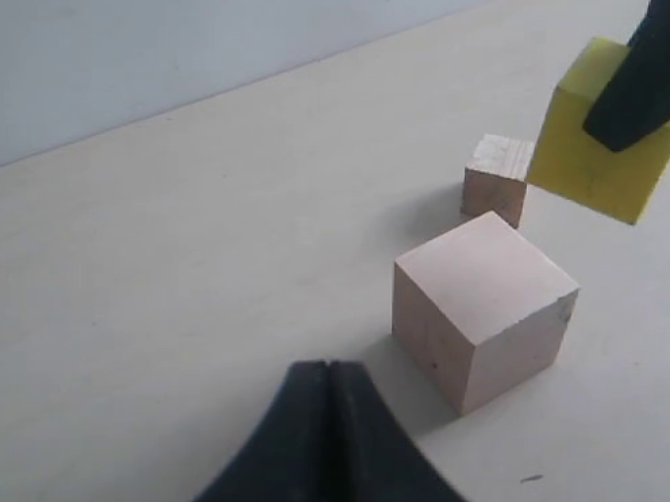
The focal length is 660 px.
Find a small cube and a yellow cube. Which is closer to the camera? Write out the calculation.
Small cube: at (484, 305), depth ≈ 38.7 cm
Yellow cube: at (574, 166), depth ≈ 31.4 cm
Compare the depths: 31.4 < 38.7
Answer: yellow cube
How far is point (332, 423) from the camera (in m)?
0.096
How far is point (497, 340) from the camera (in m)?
0.382
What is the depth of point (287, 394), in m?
0.100
